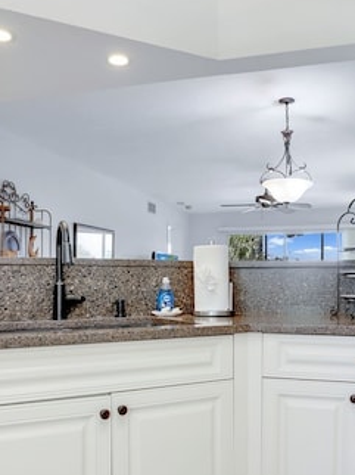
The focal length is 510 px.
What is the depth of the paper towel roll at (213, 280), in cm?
209.4
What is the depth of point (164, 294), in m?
2.157
